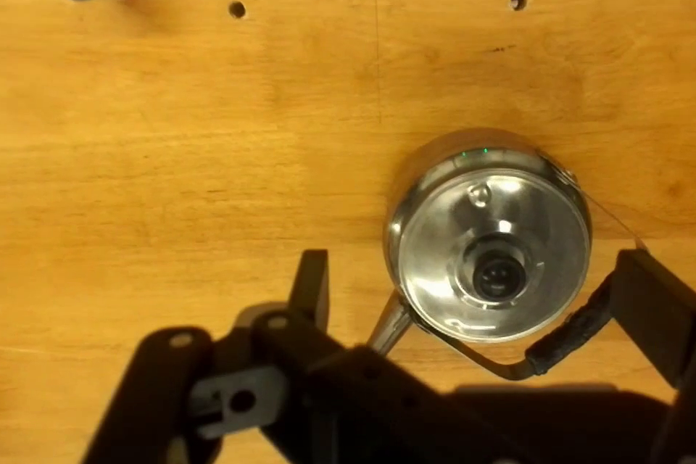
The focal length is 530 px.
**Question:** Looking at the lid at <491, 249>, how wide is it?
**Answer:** about 9.3cm

